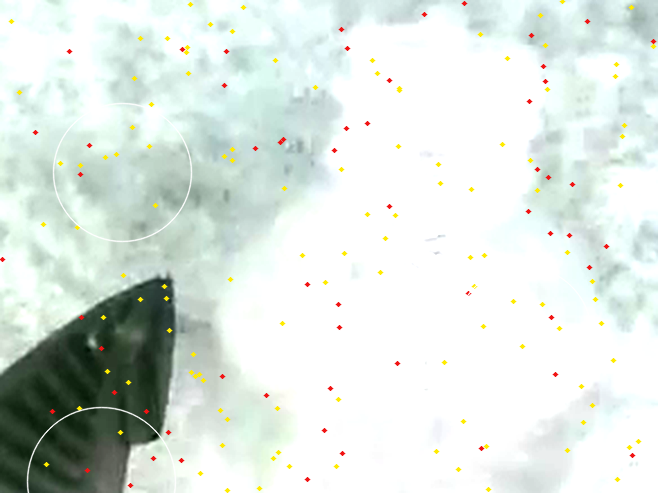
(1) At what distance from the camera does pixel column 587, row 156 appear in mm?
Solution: 128 mm
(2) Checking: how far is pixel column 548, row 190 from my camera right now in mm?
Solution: 129 mm
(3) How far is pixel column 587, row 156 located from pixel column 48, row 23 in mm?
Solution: 67 mm
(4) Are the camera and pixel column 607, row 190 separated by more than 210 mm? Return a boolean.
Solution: false
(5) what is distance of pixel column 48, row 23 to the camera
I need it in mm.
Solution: 113 mm
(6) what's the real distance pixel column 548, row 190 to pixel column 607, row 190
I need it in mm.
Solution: 8 mm
